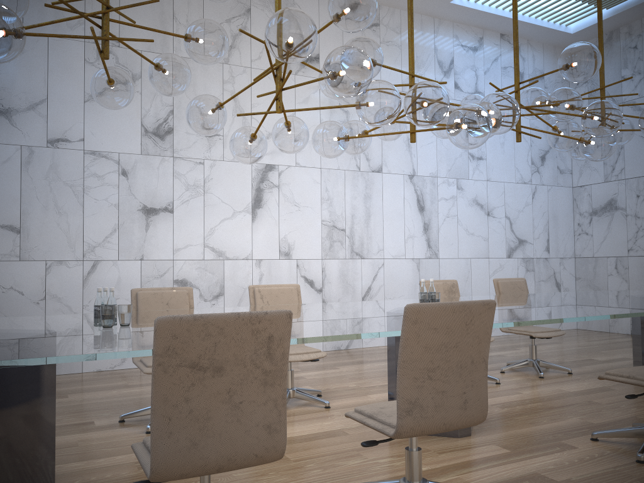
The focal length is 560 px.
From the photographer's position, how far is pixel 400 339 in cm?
232

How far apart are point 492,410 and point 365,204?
13.4ft

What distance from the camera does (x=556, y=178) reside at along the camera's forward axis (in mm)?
9740

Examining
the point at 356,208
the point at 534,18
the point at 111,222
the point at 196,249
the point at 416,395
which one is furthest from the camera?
the point at 534,18

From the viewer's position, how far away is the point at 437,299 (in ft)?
13.1

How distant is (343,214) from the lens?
779 centimetres

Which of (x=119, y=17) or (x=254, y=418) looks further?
(x=119, y=17)

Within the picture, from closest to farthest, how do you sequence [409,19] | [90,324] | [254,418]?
[254,418], [90,324], [409,19]

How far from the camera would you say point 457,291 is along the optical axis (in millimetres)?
5880

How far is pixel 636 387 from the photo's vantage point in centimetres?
516

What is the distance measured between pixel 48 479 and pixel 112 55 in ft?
16.7

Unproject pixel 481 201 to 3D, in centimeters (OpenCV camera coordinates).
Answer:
(256, -64, 894)

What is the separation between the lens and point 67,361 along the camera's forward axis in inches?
80.2

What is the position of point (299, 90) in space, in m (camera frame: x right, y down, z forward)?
(-0.30, -2.05, 7.57)

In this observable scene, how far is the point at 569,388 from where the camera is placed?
5145 millimetres

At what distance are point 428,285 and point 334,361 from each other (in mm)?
1691

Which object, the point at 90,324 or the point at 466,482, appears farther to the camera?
the point at 90,324

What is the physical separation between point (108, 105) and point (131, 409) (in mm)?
2439

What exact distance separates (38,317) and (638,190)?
8.67 meters

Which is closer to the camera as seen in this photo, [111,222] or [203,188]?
[111,222]

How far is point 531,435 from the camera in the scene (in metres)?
3.74

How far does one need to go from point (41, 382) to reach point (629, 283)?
8.81m

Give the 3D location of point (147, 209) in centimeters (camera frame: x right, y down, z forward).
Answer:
(-207, -38, 660)
